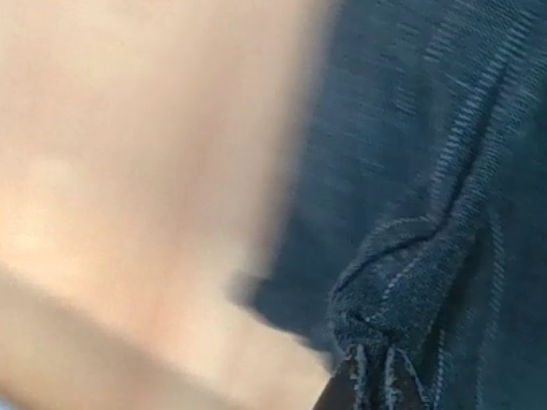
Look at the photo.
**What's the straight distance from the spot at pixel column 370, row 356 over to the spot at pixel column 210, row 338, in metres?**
~0.158 m.

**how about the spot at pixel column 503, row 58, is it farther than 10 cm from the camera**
Yes.

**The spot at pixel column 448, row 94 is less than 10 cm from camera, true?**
No.

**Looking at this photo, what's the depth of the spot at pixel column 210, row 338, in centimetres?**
~29.5 cm.

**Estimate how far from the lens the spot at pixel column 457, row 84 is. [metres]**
~0.229 m.

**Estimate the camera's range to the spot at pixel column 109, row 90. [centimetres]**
~29.8 cm.

